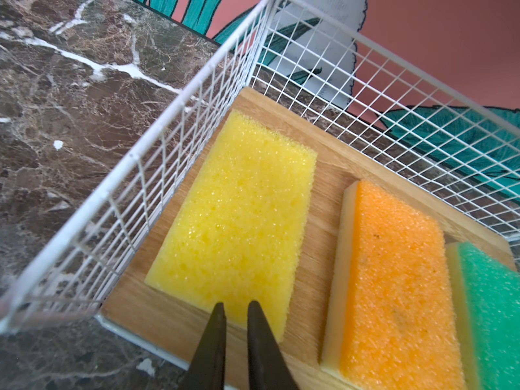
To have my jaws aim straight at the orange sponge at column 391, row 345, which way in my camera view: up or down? Down.
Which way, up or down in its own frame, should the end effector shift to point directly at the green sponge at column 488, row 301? Down.
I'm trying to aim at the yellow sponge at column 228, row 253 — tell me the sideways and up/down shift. Left 0.1 inches; up 0.2 inches.
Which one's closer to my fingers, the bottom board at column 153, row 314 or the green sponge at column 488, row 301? The bottom board.
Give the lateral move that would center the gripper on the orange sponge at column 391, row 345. Right 3.3 inches.
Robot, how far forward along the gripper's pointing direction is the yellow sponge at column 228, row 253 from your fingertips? 1.2 inches.
